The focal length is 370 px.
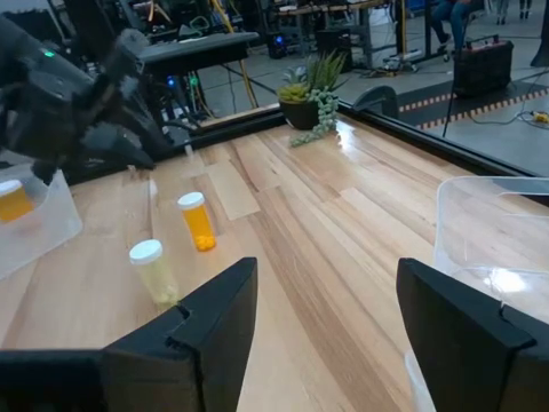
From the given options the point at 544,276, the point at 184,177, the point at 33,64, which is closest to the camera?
the point at 544,276

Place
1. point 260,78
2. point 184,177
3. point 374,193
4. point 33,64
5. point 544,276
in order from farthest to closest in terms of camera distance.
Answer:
point 260,78
point 184,177
point 374,193
point 33,64
point 544,276

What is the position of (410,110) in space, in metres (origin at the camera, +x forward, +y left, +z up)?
(3.252, -1.231, 0.865)

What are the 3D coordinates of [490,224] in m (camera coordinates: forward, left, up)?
(0.342, -0.209, -0.018)

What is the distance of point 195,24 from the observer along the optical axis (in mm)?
1448

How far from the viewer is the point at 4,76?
330 mm

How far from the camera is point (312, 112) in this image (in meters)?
0.655

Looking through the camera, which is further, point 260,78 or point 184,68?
point 260,78

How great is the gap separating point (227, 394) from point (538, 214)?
37.7cm

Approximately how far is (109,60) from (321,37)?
5062 mm

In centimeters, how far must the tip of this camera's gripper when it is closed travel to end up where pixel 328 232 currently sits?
28.3

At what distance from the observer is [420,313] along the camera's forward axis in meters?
0.087

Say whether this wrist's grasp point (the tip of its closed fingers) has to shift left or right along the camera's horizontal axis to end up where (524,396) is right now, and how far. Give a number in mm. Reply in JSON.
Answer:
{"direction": "right", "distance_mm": 21}

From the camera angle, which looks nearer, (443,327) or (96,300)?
(443,327)

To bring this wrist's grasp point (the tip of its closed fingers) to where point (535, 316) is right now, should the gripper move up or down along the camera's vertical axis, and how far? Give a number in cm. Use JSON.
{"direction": "down", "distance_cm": 5.8}

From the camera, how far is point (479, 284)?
0.281 meters

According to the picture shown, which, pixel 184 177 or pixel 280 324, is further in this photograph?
pixel 184 177

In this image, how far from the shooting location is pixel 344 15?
4.799m

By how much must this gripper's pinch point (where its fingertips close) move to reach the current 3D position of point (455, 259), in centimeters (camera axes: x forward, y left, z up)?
(20.5, -14.3, -2.7)

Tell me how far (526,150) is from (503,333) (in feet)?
8.840

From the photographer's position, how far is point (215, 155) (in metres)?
0.678

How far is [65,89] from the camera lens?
13.14 inches

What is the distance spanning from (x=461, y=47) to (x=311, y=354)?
147.25 inches

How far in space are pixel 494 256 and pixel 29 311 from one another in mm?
442

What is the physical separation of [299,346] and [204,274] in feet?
0.459

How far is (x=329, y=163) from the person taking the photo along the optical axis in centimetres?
54.9

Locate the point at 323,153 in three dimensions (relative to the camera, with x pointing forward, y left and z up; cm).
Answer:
(58.5, -7.9, 8.3)
